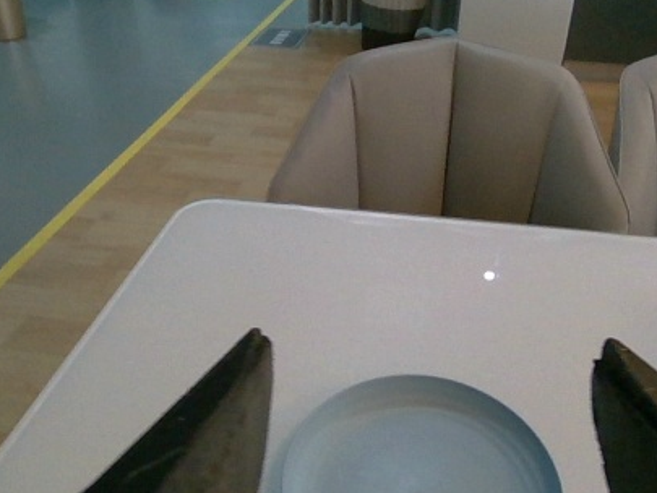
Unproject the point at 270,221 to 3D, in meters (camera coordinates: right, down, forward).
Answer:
(-0.075, -0.033, 0.849)

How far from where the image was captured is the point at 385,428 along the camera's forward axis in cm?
51.9

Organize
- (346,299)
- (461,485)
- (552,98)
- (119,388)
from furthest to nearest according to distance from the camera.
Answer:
(552,98) > (346,299) > (119,388) > (461,485)

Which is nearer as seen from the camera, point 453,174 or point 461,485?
point 461,485

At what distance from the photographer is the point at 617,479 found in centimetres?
8.8

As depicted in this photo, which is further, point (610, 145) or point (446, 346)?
point (610, 145)

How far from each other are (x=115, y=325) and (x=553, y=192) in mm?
572

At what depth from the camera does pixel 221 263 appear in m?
0.756

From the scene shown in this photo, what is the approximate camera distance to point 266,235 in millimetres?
816

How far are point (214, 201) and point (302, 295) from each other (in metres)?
0.251

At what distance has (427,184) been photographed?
892mm

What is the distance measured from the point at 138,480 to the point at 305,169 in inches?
32.31

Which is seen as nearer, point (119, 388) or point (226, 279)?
point (119, 388)

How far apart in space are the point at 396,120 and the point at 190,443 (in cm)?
81.7

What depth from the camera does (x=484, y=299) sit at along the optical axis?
2.267 ft

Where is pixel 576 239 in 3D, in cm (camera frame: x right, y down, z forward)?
(31.6, -0.9, 80.4)

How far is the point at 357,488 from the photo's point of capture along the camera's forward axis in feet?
1.558

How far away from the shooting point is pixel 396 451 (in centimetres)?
50.0

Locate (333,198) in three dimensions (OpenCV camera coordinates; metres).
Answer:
(0.008, -0.067, 0.896)

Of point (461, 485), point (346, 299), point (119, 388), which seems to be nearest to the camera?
point (461, 485)

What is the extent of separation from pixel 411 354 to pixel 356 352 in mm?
52

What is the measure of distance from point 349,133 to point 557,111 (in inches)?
10.88

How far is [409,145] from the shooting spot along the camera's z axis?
2.860ft
